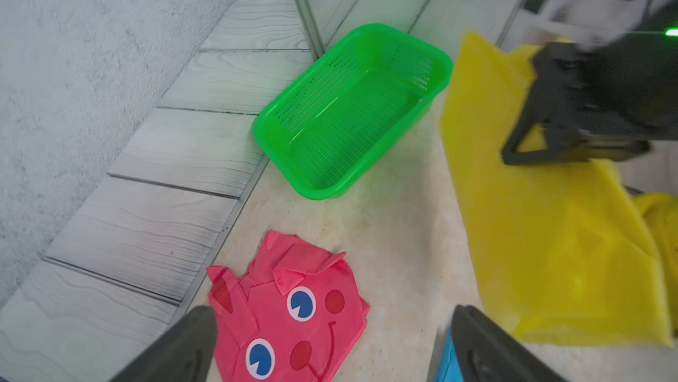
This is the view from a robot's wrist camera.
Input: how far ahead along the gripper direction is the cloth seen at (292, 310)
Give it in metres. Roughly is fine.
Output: 0.22m
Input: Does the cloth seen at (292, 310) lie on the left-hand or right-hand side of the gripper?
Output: left
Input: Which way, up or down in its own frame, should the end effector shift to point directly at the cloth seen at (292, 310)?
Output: down
